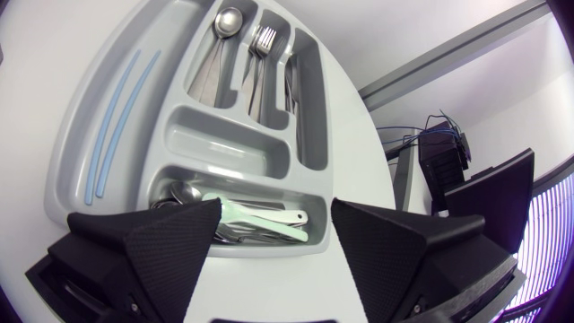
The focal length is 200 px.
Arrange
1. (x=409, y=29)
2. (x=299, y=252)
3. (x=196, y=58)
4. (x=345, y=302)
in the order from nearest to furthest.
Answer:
(x=299, y=252) < (x=196, y=58) < (x=345, y=302) < (x=409, y=29)

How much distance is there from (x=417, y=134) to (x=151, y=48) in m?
1.036

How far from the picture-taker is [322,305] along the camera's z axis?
0.716 feet

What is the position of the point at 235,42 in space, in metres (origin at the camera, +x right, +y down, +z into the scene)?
(-0.064, -0.160, 0.266)

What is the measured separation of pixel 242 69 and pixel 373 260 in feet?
0.793

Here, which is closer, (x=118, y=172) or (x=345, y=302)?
(x=118, y=172)

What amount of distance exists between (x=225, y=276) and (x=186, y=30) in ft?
1.024

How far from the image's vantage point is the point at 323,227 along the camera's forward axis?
227 mm

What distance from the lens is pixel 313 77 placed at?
315mm

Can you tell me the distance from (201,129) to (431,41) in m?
0.834

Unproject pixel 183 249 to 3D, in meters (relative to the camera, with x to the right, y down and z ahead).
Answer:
(-0.036, 0.037, 0.065)

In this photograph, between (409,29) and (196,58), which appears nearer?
(196,58)

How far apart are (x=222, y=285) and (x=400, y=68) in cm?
58.4

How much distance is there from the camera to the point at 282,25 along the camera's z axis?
0.995ft

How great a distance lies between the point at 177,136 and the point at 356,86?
2.690 feet

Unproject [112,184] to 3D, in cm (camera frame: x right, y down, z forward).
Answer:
(-14.4, 2.9, 13.1)

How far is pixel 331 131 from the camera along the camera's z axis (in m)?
0.269

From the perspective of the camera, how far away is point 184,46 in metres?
0.221

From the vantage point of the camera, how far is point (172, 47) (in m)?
0.211

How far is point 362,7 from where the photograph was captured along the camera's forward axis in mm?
463

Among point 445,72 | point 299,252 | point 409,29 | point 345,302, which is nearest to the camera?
point 299,252

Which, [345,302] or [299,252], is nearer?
[299,252]

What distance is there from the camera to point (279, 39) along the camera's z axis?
0.309 metres
